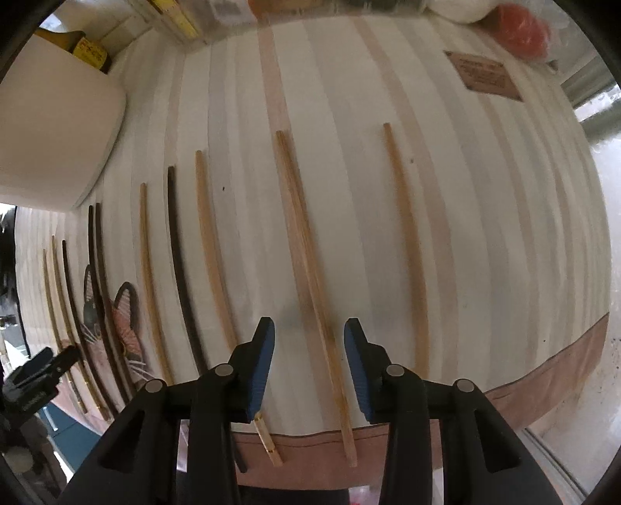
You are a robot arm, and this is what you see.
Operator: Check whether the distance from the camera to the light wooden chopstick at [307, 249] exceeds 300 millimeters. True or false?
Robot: False
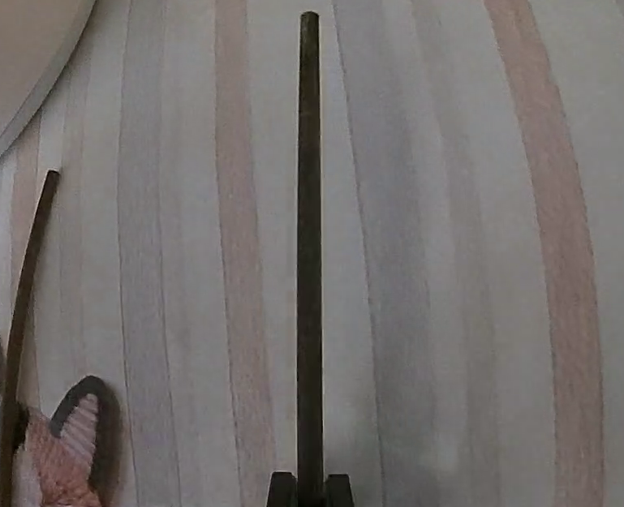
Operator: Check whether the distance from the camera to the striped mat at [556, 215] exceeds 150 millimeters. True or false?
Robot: False
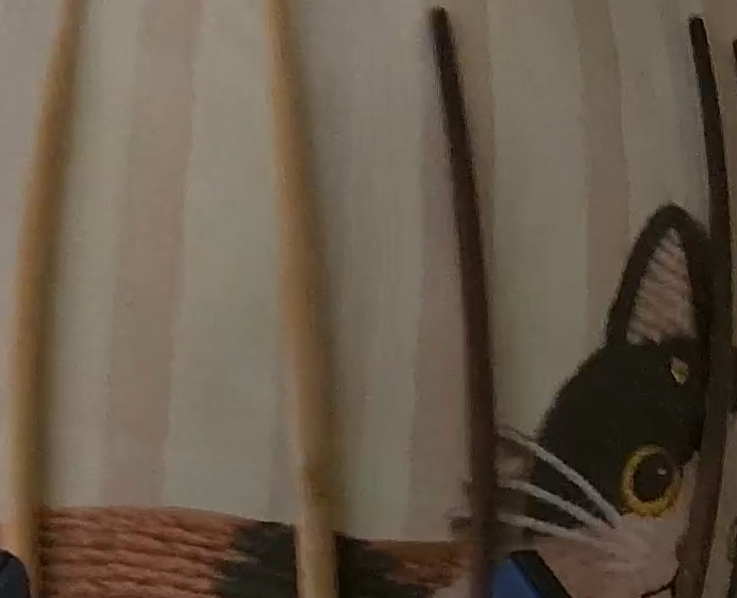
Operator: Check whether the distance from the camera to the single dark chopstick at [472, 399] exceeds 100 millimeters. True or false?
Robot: True
